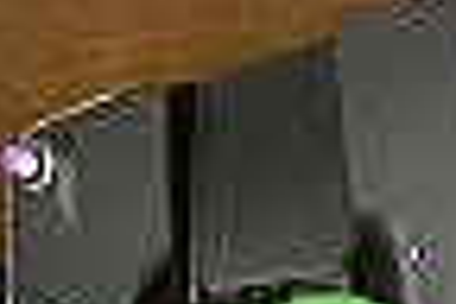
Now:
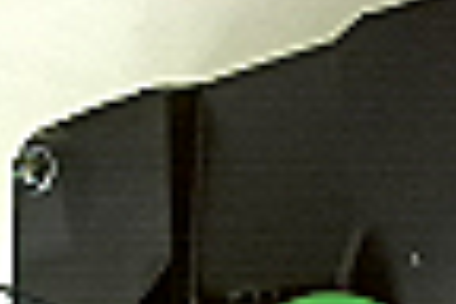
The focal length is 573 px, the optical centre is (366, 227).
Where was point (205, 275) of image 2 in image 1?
[205, 269]
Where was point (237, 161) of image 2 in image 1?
[236, 156]
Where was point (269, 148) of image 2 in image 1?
[268, 143]
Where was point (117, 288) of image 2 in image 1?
[116, 282]
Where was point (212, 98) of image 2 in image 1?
[210, 93]
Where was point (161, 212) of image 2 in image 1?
[160, 206]
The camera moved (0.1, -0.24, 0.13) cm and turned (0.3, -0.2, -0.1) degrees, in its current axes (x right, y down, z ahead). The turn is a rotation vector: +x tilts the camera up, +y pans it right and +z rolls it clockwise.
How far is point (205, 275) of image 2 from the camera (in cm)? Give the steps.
Same point in image 1: (205, 269)
Lens distortion: small
Without the rotation = (205, 269) rotated by (-0.3, 0.2, 0.1) degrees = (207, 272)
Disparity in y = 272 - 275 = -3 px, too small to triangulate
Depth ≈ 56.7 cm
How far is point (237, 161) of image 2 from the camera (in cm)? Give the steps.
Same point in image 1: (236, 156)
Lens distortion: small
Without the rotation = (236, 156) rotated by (-0.3, 0.2, 0.1) degrees = (238, 159)
Disparity in y = 159 - 161 = -2 px, too small to triangulate
Depth ≈ 57.8 cm
